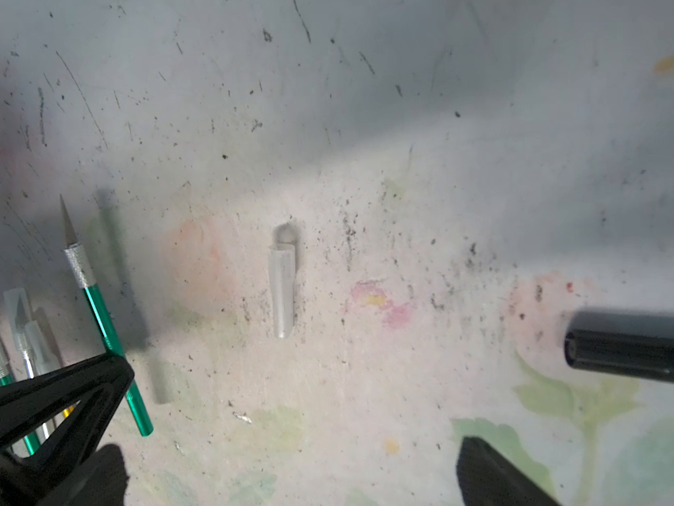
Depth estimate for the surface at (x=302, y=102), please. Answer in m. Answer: 0.144 m from the camera.
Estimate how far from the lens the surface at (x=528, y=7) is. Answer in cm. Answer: Roughly 12.4 cm.
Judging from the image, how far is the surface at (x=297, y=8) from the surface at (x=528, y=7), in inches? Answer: Approximately 3.1 in.
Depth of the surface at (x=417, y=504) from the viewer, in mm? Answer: Its depth is about 180 mm.
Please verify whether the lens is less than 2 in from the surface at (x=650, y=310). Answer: no
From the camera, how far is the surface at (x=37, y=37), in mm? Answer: Its depth is about 161 mm.
